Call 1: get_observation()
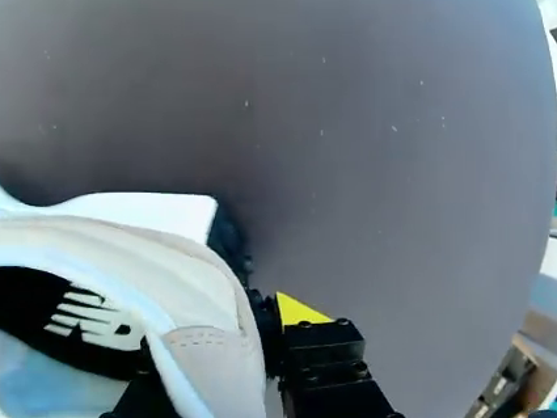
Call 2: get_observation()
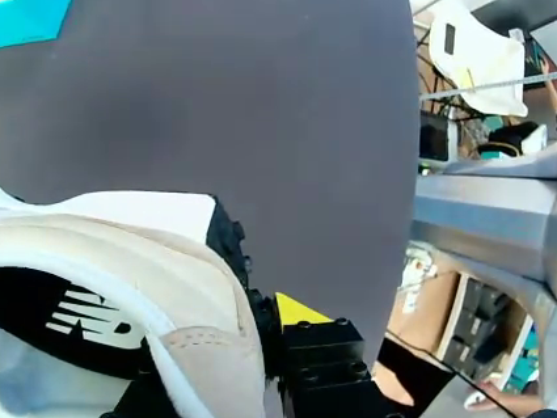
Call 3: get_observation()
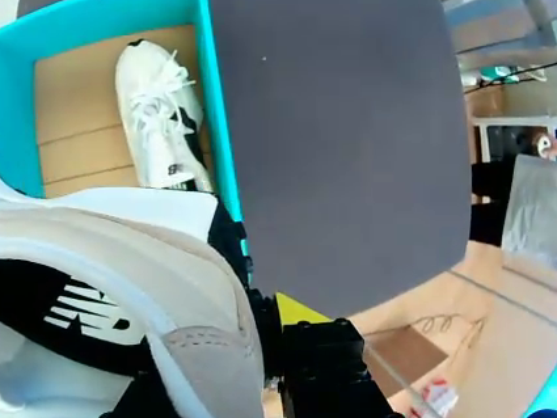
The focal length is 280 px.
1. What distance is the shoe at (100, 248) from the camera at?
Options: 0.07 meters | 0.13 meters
0.07 meters
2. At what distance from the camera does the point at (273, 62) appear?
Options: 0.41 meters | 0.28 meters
0.41 meters
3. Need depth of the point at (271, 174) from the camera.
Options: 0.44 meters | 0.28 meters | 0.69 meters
0.44 meters
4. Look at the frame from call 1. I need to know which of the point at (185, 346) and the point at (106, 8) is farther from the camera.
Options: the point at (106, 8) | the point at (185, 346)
the point at (106, 8)
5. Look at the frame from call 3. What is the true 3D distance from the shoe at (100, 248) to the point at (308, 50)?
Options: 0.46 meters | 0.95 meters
0.46 meters
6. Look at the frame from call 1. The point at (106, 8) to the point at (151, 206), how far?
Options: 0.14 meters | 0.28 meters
0.14 meters
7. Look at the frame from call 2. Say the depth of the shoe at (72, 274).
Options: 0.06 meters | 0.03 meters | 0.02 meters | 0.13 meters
0.06 meters
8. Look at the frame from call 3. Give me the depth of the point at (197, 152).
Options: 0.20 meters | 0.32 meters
0.32 meters
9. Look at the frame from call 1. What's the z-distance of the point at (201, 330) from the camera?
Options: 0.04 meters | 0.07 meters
0.07 meters
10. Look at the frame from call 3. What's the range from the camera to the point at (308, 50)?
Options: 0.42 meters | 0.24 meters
0.42 meters
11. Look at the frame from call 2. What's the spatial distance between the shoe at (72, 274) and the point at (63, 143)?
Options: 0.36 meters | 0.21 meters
0.36 meters
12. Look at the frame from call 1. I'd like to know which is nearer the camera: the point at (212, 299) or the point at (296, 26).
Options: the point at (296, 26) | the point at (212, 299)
the point at (212, 299)
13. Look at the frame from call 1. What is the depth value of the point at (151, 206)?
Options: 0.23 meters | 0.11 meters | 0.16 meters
0.11 meters
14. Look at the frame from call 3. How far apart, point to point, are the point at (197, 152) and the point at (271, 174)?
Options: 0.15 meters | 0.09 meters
0.15 meters
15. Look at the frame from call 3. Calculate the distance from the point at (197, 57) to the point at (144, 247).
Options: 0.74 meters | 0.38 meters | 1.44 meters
0.38 meters
